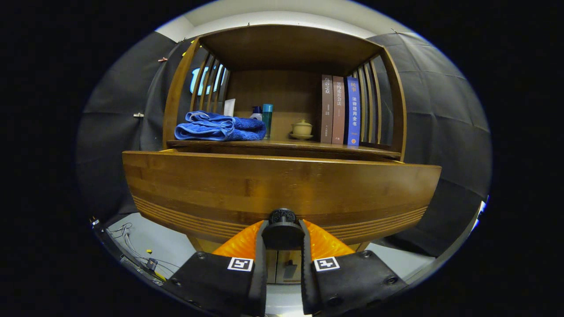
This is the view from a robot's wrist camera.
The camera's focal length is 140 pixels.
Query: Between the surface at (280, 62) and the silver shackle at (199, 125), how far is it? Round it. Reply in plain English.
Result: I can't find the silver shackle in this picture.
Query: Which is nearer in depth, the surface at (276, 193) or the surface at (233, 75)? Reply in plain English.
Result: The surface at (276, 193), I think.
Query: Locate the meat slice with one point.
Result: I can't find the meat slice in this picture.
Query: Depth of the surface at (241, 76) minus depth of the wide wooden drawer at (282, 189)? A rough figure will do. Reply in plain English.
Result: Roughly 379 millimetres.
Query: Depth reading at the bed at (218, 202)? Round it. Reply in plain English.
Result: I don't see any bed in this image.
